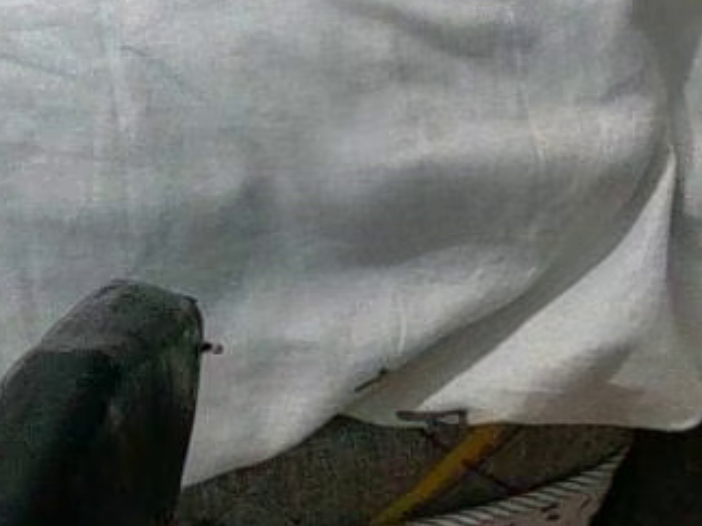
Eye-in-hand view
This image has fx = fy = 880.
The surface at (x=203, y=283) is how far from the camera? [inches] Roughly 9.8 in.
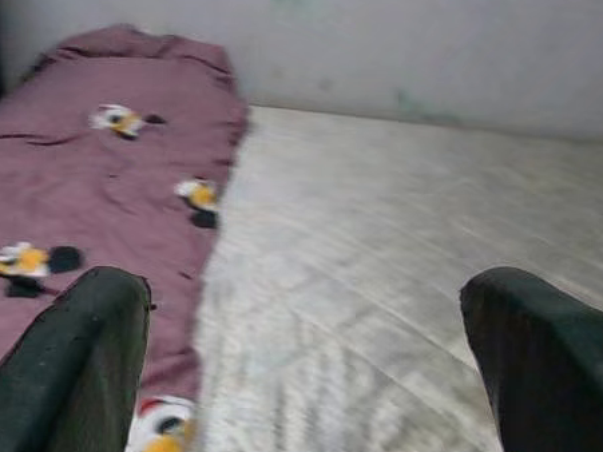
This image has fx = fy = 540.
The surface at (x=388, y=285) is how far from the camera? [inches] Roughly 30.4 in.
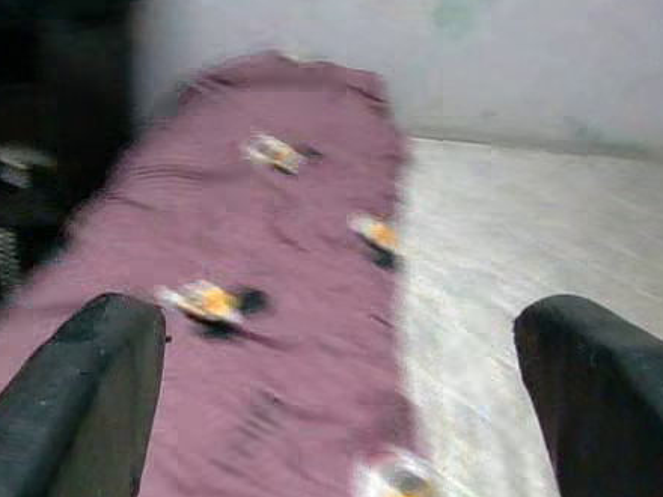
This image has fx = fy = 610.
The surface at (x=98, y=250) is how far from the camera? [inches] Roughly 33.3 in.
